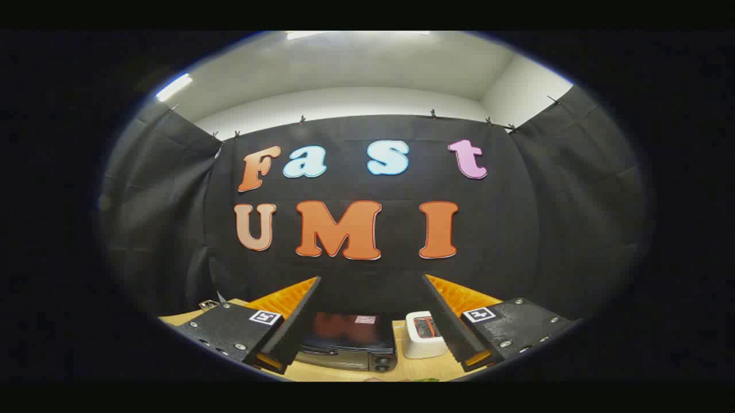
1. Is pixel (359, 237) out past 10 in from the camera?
Yep.
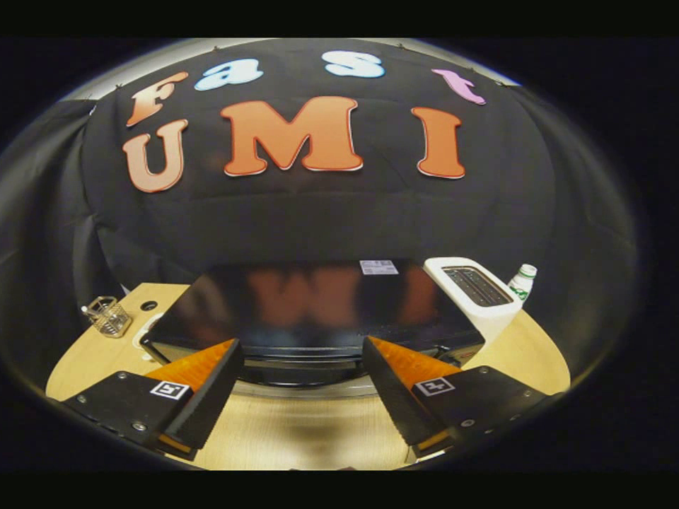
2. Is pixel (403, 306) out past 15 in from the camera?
Nope.
